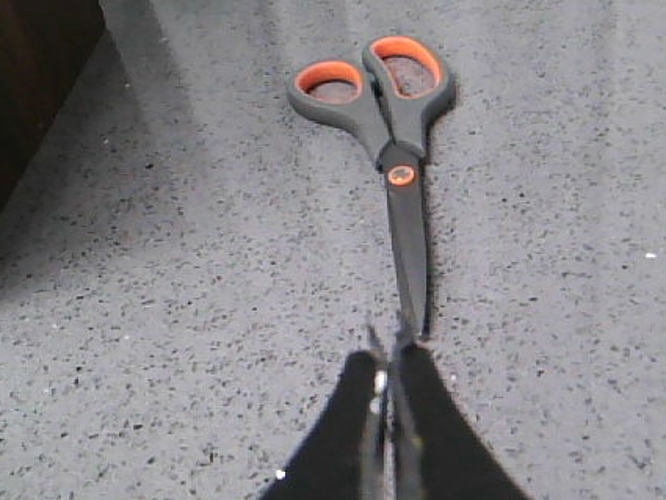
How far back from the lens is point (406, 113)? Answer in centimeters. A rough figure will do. ~34 cm
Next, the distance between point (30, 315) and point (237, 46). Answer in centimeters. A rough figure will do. ~21 cm
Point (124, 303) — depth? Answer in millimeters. ~294 mm
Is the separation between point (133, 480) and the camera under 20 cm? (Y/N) N
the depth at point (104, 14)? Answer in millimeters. ~500 mm
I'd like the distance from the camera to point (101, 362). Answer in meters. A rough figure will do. ~0.27 m
